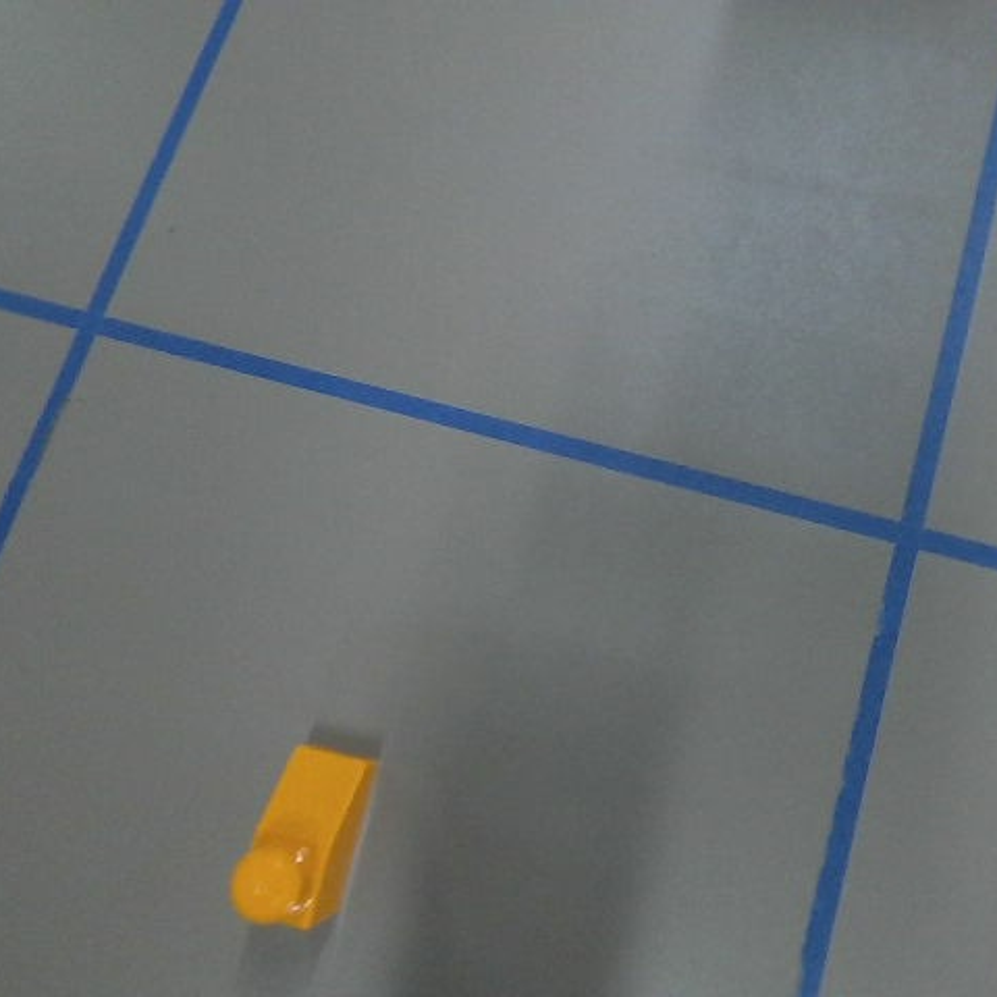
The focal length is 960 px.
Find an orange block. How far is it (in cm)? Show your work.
Pixel: (291, 873)
Edges: (278, 923), (325, 748)
Apparent size = √((325 - 278)² + (923 - 748)²) = 181 px
Physical size ≈ 6.8 cm
Depth = focal length · physical size / apparent size = 960 · 6.8 / 181 = 36.1 cm
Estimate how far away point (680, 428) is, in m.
0.437
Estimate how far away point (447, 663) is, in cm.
42.0
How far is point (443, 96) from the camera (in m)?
0.487
